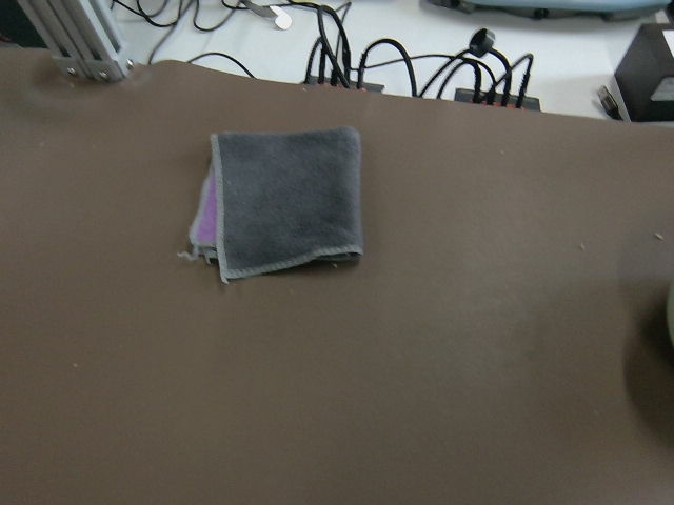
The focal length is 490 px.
Query: Tell me the distance between the camera and the folded grey cloth at (x=285, y=200). Give it in cm. Answer in a sentence.
Result: The depth of the folded grey cloth at (x=285, y=200) is 37.8 cm.
Query: How far off is the folded grey cloth at (x=285, y=200) from the spot at (x=163, y=262), in cm? Answer in a sentence.
Result: The folded grey cloth at (x=285, y=200) lies at a distance from the spot at (x=163, y=262) of about 10.3 cm.
Query: Which one is closer up, the spot at (x=322, y=403) or the spot at (x=163, y=262)? Answer in a sentence.
Result: Measured from the camera, the closer of the spot at (x=322, y=403) and the spot at (x=163, y=262) is the spot at (x=322, y=403).
Query: I'd like the distance from the camera to the spot at (x=452, y=259). Give it in cm. Answer in a sentence.
Result: The z-distance from the camera to the spot at (x=452, y=259) is 35.6 cm.
